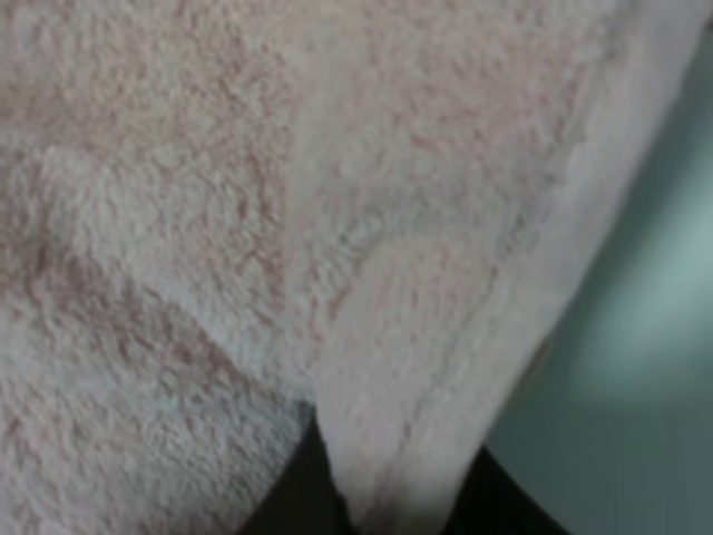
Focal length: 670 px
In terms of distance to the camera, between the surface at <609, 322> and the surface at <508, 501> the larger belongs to the surface at <609, 322>.
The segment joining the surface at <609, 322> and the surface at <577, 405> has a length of 0.6 in.
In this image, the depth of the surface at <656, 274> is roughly 4.3 in.
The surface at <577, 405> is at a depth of 4.7 in.
